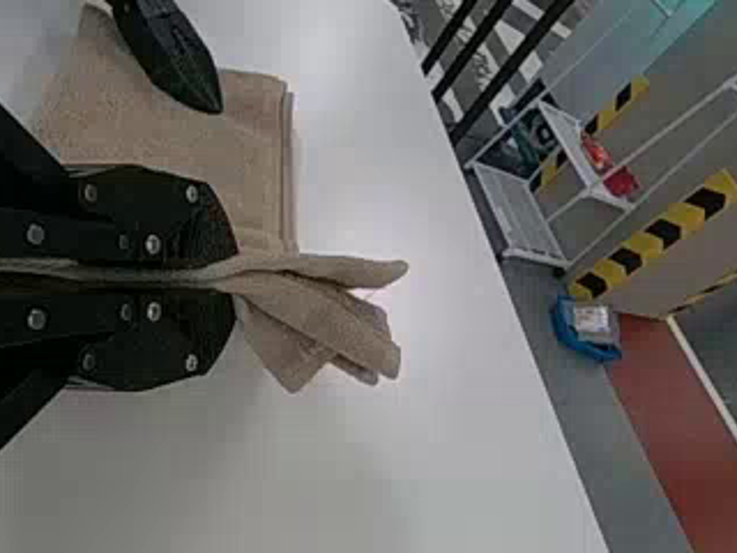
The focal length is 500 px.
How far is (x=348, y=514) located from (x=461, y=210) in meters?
0.359

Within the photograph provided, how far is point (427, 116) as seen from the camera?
65.1 centimetres

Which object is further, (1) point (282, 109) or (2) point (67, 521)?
(1) point (282, 109)

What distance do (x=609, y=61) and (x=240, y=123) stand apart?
2297mm

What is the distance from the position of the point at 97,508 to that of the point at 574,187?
2407mm

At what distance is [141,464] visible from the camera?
10.39 inches

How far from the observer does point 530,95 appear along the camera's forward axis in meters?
2.645

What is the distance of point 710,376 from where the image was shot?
2.577 meters

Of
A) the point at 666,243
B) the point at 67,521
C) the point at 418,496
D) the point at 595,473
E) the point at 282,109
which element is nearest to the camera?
the point at 67,521

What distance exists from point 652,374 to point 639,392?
0.766 feet

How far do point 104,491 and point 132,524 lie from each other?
20 mm

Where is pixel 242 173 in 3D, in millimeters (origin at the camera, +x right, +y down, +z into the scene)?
(-100, -82, 409)

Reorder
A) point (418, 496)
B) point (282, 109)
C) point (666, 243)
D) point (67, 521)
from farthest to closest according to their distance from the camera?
1. point (666, 243)
2. point (282, 109)
3. point (418, 496)
4. point (67, 521)

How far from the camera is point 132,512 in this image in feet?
0.819

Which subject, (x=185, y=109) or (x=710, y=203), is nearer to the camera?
(x=185, y=109)

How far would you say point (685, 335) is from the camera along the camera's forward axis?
271.3 cm

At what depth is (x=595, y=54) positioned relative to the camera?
2.247 metres

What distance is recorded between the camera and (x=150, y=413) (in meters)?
0.281

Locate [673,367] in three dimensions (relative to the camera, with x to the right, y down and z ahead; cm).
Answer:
(155.5, 46.5, 242.1)

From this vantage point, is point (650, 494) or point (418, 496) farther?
point (650, 494)

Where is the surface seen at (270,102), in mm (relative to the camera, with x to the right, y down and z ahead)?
(-88, -158, 460)

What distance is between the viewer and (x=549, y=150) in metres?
2.505

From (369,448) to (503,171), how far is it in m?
2.342
